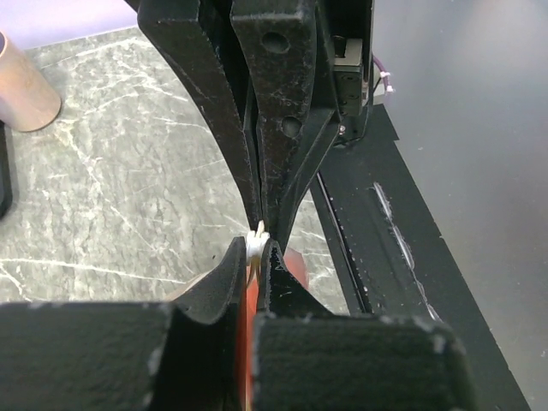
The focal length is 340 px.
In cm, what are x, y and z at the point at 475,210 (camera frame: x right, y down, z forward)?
(26.1, 0.3, 42.8)

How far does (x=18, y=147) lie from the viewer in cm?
49.3

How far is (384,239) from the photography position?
1.368ft

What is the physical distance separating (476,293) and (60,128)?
0.613 metres

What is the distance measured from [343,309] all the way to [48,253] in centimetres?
37.7

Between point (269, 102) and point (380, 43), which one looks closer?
point (269, 102)

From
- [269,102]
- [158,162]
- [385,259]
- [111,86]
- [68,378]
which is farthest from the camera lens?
[111,86]

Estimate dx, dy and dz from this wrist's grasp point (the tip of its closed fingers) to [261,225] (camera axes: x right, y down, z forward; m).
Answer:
(0.001, -0.010, 0.003)

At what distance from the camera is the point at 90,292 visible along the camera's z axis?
40.5 centimetres

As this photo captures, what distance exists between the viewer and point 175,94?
52.2 centimetres

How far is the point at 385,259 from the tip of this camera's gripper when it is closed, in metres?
0.298

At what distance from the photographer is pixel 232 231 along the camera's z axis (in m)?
0.429

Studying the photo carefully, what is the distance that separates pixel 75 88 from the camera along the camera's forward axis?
1.754 feet

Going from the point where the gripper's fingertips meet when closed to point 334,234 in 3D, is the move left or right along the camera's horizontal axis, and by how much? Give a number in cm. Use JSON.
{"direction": "right", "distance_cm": 8.4}

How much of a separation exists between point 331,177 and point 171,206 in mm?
218

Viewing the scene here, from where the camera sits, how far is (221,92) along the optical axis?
112 mm

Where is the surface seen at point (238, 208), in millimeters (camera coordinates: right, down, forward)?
(-45, 1, 442)

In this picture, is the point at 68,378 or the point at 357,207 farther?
the point at 357,207

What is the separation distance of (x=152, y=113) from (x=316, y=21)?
1.549 feet

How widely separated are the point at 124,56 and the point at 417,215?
0.525 m

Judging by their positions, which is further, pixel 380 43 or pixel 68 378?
pixel 380 43

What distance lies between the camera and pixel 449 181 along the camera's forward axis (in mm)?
445

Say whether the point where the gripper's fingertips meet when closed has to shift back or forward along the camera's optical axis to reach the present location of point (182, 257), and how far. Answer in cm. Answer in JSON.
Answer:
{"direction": "forward", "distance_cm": 27.0}

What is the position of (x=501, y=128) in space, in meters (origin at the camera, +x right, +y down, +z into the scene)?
(0.328, -0.115, 0.477)

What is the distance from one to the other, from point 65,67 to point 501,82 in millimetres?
701

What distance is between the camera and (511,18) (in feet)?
1.849

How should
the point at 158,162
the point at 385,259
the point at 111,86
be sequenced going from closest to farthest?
the point at 385,259 < the point at 158,162 < the point at 111,86
